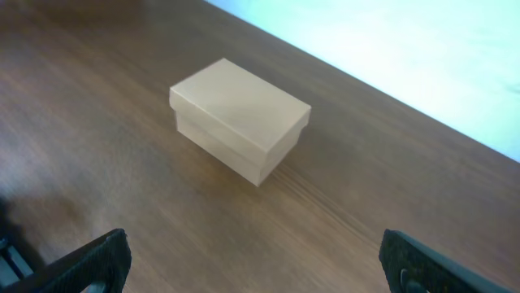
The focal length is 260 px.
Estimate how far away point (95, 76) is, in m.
0.575
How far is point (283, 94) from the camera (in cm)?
46.4
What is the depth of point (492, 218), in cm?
48.5
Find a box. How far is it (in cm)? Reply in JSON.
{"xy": [244, 120], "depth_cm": 40.7}
